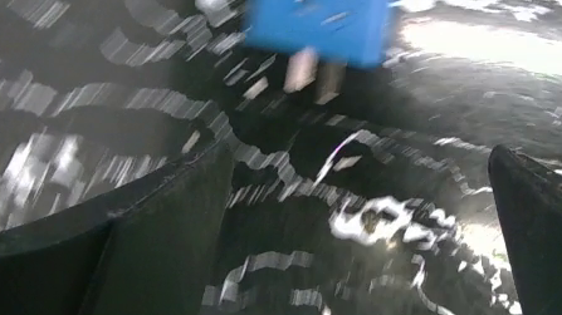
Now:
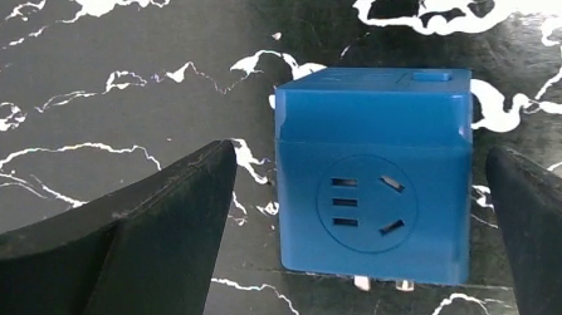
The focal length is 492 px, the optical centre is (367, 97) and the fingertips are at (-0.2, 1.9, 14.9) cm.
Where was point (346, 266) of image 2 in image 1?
[299, 38]
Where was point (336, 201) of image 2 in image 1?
out of view
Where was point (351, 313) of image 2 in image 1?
[275, 135]
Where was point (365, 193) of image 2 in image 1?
out of view
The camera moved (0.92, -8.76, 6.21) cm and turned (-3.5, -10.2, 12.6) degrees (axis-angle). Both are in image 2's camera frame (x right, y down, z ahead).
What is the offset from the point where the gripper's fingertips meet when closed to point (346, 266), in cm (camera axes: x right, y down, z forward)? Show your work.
Same point in image 1: (299, 38)
Lens distortion: small
Without the rotation = (299, 38) rotated by (3.5, 10.2, -12.6) degrees = (372, 15)
Disparity in y = 15 − 266 = -251 px
Pixels from centre = 15 − 97 = -82 px
Depth = (focal length × move down − pixels from centre × move ahead) ÷ disparity = (492 × (-8.76) − (-82) × 6.21) ÷ (-251) = (-4309.92 − (-509.22)) ÷ (-251) = -3800.7 ÷ (-251) = 15.1 cm
Right of the camera = (x − centre x) × depth ÷ focal length = (346 − 367) × 15.1 ÷ 492 = -0.6 cm
Down from the camera = (y − centre y) × depth ÷ focal length = (266 − 97) × 15.1 ÷ 492 = 5.2 cm
Offset = (right, down, depth) − fingertips = (-0.6, 5.2, 15.1) − (-0.2, 1.9, 14.9) = (-0.4, 3.3, 0.2) cm
Between the fingers? no
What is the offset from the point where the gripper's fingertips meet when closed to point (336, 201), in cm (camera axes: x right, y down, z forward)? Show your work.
Same point in image 1: out of view, so can't triangulate
Depth ≈ 14.7 cm
Right of the camera = (x − centre x) × depth ÷ focal length = (336 − 367) × 14.7 ÷ 492 = -0.9 cm
Down from the camera = (y − centre y) × depth ÷ focal length = (201 − 97) × 14.7 ÷ 492 = 3.1 cm
Offset = (right, down, depth) − fingertips = (-0.9, 3.1, 14.7) − (-0.2, 1.9, 14.9) = (-0.7, 1.2, -0.2) cm
Between the fingers? yes
